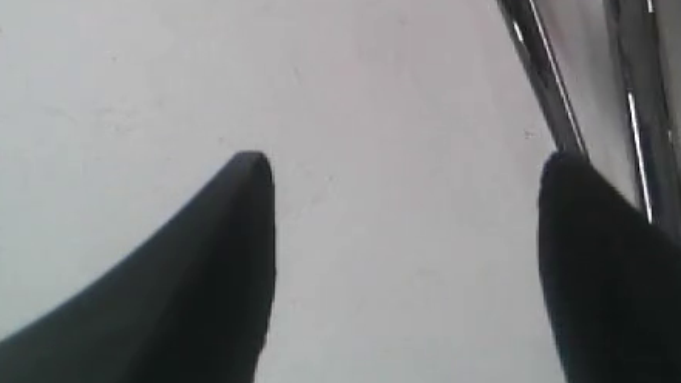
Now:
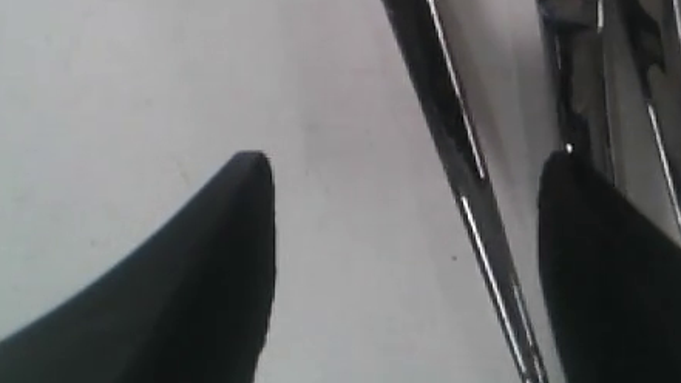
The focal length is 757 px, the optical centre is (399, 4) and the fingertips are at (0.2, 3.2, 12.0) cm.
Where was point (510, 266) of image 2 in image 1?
[575, 139]
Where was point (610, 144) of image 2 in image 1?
[651, 18]
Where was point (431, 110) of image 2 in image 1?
out of view
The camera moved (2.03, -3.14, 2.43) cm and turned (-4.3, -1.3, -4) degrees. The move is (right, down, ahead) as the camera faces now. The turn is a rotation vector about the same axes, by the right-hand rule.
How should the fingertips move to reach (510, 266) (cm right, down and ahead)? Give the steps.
In image 1: (575, 139)
Lens distortion: small
With the camera's turn undone = (575, 139) rotated by (4.3, 1.3, 4) degrees = (583, 94)
Disparity in y = 94 - 266 = -172 px
Pixels from centre = 94 - 4 = 90 px
Depth = (focal length · move down - pixels from centre · move ahead) / disparity = (757 · (-3.14) - 90 · 2.43) / (-172) = (-2376.98 - 218.7) / (-172) = -2595.68 / (-172) = 15.1 cm
Right of the camera = (x - centre x) · depth / focal length = (510 - 399) · 15.1 / 757 = 2.2 cm
Down from the camera = (y - centre y) · depth / focal length = (266 - 4) · 15.1 / 757 = 5.2 cm
Offset = (right, down, depth) - fingertips = (2.2, 5.2, 15.1) - (0.2, 3.2, 12.0) = (2.0, 2.0, 3.1) cm
Between the fingers? no
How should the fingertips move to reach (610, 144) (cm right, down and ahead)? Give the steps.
In image 1: (651, 18)
Lens distortion: small
With the camera's turn undone = (651, 18) rotated by (4.3, 1.3, 4) degrees = (671, -21)
Disparity in y = -21 - 144 = -165 px
Pixels from centre = -21 - 4 = -25 px
Depth = (focal length · move down - pixels from centre · move ahead) / disparity = (757 · (-3.14) - (-25) · 2.43) / (-165) = (-2376.98 - (-60.75)) / (-165) = -2316.23 / (-165) = 14.0 cm
Right of the camera = (x - centre x) · depth / focal length = (610 - 399) · 14.0 / 757 = 3.9 cm
Down from the camera = (y - centre y) · depth / focal length = (144 - 4) · 14.0 / 757 = 2.6 cm
Offset = (right, down, depth) - fingertips = (3.9, 2.6, 14.0) - (0.2, 3.2, 12.0) = (3.7, -0.6, 2.0) cm
Between the fingers? no
